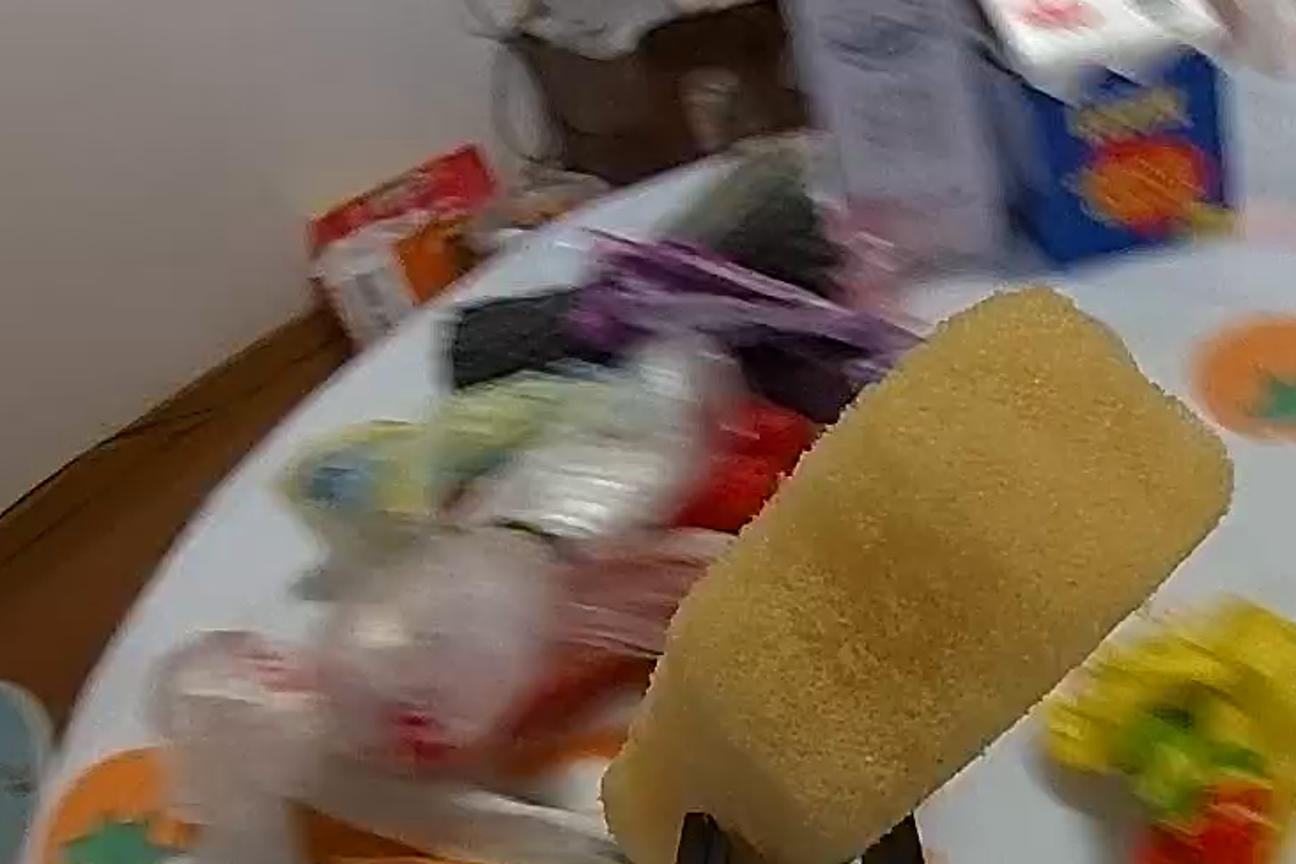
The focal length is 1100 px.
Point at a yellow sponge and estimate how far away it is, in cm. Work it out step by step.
Position in the image: (1017, 486)
Endpoints: (776, 495), (1003, 729)
Size in pixels = sqrt((1003 - 776)**2 + (729 - 495)**2) = 326 px
True size ~ 2.9 cm
Depth = focal length * true size / size in pixels = 1100 * 2.9 / 326 = 9.8 cm
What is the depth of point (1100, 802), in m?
0.21
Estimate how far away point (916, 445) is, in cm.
9.4
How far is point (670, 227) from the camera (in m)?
0.43
